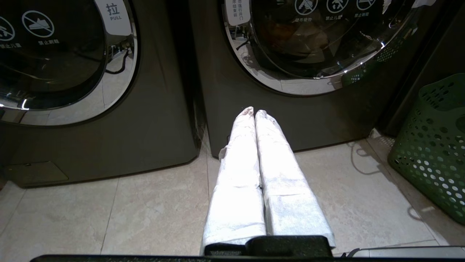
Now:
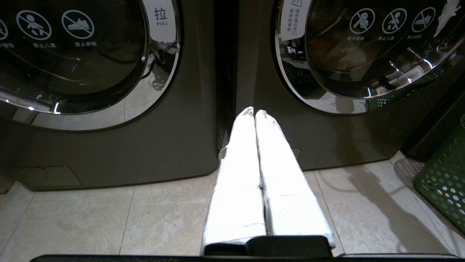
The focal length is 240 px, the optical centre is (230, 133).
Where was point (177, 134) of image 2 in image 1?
[151, 124]
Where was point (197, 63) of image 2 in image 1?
[157, 54]
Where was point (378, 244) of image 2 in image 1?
[350, 217]
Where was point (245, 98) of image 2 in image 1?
[211, 86]
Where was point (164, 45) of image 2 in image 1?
[121, 38]
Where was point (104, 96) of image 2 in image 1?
[75, 91]
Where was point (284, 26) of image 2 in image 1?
[229, 12]
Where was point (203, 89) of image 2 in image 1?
[169, 79]
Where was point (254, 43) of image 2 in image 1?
[207, 31]
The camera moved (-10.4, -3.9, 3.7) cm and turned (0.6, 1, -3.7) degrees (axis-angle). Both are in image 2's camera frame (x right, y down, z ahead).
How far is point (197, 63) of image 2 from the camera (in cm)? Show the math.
Match in image 1: (157, 54)
Lens distortion: small
Without the rotation = (157, 54) rotated by (-0.6, -1, 3.7) degrees = (158, 52)
Parallax in x = 158 - 197 = -39 px
Pixels from centre = 158 - 230 = -72 px
Depth = (focal length × move right - pixels from centre × move ahead) / parallax = (240 × (-10.4) - (-72) × 3.7) / (-39) = (-2496 - (-266.4)) / (-39) = -2229.6 / (-39) = 57.2 cm
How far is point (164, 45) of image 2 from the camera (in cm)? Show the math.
Match in image 1: (121, 38)
Lens distortion: small
Without the rotation = (121, 38) rotated by (-0.6, -1, 3.7) degrees = (123, 33)
Parallax in x = 123 - 164 = -41 px
Pixels from centre = 123 - 230 = -107 px
Depth = (focal length × move right - pixels from centre × move ahead) / parallax = (240 × (-10.4) - (-107) × 3.7) / (-41) = (-2496 - (-395.9)) / (-41) = -2100.1 / (-41) = 51.2 cm
